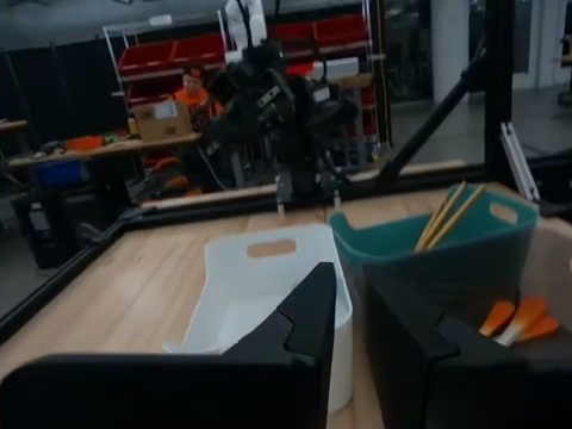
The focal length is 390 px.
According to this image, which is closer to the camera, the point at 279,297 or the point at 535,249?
the point at 535,249

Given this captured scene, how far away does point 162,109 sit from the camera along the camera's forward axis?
289.2 centimetres

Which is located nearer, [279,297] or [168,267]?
[279,297]

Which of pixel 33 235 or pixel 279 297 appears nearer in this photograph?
pixel 279 297

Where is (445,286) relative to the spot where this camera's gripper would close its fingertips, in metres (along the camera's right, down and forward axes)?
(0.136, 0.050, 0.255)

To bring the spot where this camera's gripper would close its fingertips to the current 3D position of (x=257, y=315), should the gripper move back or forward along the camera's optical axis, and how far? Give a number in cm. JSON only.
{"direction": "forward", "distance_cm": 30.7}

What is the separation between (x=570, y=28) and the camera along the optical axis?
439.3 cm

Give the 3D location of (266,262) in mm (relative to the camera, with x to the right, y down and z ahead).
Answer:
(-22, 55, 446)

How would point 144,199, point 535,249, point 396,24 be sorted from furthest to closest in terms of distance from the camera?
point 396,24 > point 144,199 > point 535,249

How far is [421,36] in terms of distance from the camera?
466.7cm

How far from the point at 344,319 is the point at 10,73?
5.104 metres

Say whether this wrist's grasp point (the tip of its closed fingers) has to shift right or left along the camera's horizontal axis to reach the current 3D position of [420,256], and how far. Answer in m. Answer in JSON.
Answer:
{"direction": "right", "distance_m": 0.105}

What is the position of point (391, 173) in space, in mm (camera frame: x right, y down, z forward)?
(204, -79, 733)

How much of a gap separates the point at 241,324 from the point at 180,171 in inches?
109.16

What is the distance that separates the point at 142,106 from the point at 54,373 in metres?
3.154

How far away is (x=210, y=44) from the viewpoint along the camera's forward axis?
3.923 m

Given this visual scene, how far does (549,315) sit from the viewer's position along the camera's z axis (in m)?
0.330

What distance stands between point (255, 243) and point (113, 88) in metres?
4.464

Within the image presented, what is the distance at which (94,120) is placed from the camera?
431.1 centimetres

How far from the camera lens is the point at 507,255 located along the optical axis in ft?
1.175

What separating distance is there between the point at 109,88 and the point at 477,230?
457.1 centimetres

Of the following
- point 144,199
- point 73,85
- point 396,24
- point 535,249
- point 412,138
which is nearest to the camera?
point 535,249

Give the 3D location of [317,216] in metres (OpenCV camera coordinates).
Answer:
(0.058, 0.003, 0.688)

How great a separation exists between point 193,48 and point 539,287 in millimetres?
4153

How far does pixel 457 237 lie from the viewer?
492 mm

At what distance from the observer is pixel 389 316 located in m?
0.077

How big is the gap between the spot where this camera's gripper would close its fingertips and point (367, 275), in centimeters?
1.4
